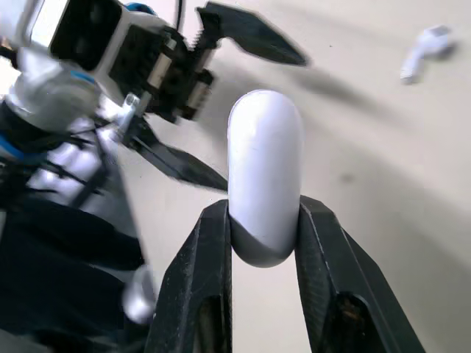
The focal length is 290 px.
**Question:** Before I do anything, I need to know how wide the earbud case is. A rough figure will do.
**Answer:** 20 millimeters.

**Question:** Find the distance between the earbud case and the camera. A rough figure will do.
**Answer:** 75 millimeters.

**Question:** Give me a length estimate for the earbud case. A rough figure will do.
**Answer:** 50 millimeters.

